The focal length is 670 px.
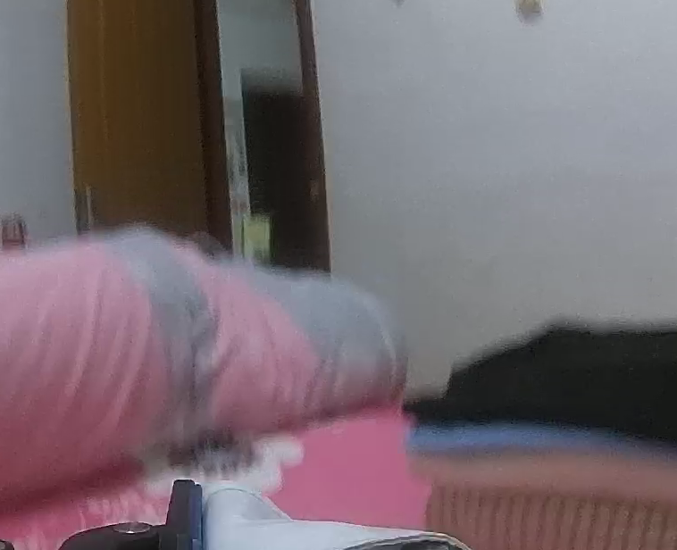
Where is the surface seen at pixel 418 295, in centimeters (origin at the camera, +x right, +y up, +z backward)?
(22.5, -5.3, -187.3)

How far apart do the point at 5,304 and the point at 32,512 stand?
0.22 m

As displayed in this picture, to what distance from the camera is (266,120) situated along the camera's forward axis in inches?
104.11

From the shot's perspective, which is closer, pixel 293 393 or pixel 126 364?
pixel 126 364

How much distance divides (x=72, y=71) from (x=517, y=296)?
1570 millimetres

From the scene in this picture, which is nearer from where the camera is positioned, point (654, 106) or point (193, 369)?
point (193, 369)

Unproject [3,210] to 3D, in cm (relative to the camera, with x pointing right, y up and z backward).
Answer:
(-119.2, 25.5, -219.5)

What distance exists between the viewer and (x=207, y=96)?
8.902 feet

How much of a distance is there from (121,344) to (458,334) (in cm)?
123.0

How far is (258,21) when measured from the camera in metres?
2.53

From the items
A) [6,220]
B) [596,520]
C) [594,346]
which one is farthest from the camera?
[6,220]

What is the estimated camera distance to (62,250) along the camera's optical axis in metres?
0.73

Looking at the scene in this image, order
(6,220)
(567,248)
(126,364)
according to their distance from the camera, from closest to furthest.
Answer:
(126,364), (567,248), (6,220)

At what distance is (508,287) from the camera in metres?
1.65

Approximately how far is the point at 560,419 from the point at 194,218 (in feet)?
7.68

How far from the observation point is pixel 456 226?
1.75 metres

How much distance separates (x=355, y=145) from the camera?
2015 millimetres

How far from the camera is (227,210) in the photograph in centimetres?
275.2

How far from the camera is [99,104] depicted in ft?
7.07

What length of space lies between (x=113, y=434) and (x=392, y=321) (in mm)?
536

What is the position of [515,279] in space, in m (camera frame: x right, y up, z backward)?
(0.442, -0.004, -1.629)

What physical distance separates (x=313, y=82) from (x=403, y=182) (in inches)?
19.87

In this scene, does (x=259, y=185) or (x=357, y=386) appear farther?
(x=259, y=185)
